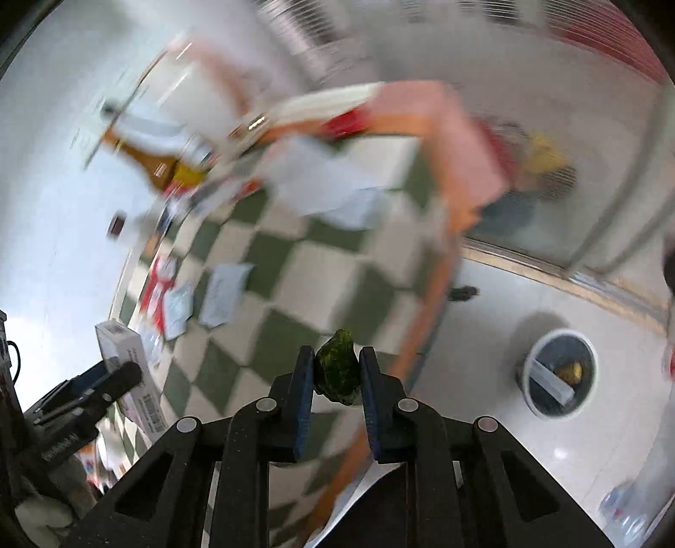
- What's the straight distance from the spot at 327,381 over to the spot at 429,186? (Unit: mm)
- 264 mm.
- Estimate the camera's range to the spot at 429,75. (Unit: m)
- 0.368 m.
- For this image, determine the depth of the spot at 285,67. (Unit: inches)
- 17.1 in.
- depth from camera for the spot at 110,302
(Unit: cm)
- 49.5 cm.
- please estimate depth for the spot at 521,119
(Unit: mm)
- 373 mm.
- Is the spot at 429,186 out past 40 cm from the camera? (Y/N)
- N.
